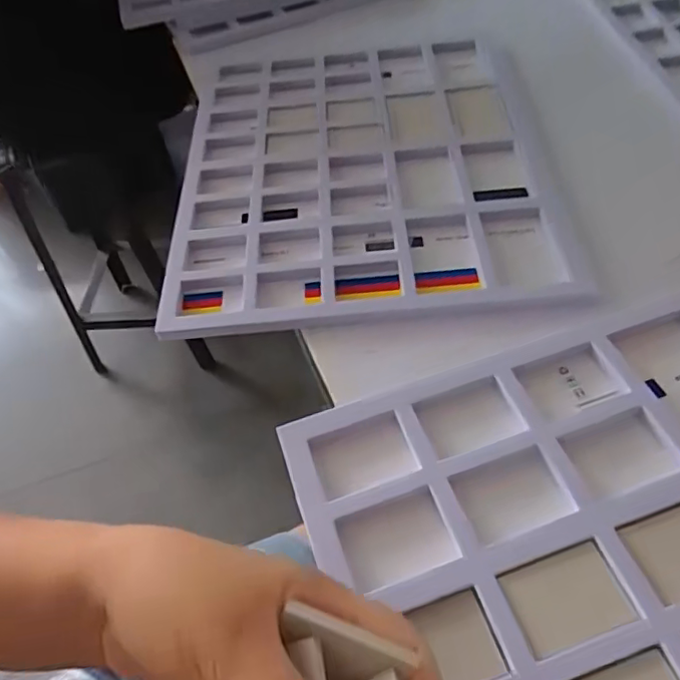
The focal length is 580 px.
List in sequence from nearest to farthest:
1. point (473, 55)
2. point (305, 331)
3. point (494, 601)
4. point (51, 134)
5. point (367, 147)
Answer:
point (494, 601) < point (305, 331) < point (367, 147) < point (473, 55) < point (51, 134)

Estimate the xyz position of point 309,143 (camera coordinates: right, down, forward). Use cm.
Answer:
(-3.2, -20.3, 60.0)

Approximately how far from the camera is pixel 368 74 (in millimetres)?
687

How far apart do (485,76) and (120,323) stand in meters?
0.976

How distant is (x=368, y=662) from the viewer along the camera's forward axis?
0.209m

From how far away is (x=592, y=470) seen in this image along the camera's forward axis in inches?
12.14

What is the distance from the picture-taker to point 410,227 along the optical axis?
51.8cm

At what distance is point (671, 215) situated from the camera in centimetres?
57.6

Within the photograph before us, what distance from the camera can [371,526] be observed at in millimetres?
305

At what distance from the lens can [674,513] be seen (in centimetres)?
29.2

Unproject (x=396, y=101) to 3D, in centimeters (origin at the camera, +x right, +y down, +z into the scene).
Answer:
(6.2, -26.2, 63.7)

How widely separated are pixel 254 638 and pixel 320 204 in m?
0.421

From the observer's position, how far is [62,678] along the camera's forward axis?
33.4 centimetres

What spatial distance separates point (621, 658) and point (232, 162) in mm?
526

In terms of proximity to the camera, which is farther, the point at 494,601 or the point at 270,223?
the point at 270,223

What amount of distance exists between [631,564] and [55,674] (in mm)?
322

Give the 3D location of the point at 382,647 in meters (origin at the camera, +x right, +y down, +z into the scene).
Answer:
(0.015, 0.110, 0.208)

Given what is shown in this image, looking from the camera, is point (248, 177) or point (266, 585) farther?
point (248, 177)

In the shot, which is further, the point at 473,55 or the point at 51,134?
the point at 51,134

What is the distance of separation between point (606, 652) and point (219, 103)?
624 millimetres

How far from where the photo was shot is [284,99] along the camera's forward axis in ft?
2.166

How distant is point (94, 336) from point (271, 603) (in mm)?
1282

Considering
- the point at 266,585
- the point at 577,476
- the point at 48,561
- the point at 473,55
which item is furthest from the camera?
the point at 473,55
